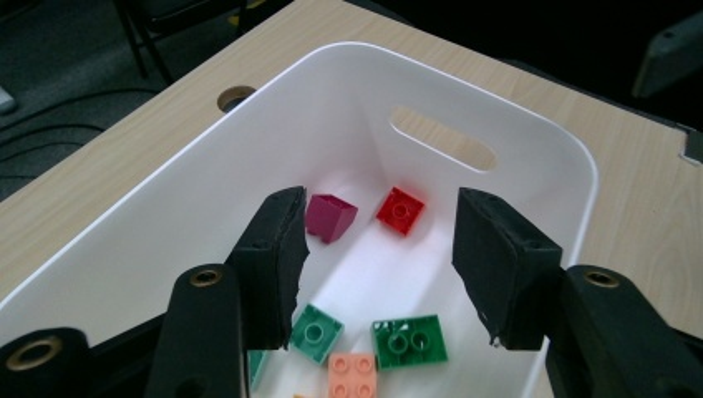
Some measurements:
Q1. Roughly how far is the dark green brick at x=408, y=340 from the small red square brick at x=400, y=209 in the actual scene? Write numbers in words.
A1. one hundred six millimetres

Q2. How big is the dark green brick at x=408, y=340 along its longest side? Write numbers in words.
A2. forty-six millimetres

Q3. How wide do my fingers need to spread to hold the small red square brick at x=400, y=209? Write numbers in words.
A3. twenty-nine millimetres

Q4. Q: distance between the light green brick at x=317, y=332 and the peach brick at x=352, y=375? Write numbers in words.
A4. thirty-seven millimetres

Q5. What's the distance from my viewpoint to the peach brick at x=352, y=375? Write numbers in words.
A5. two hundred thirty-eight millimetres

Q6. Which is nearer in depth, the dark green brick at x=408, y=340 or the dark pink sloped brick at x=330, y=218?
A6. the dark green brick

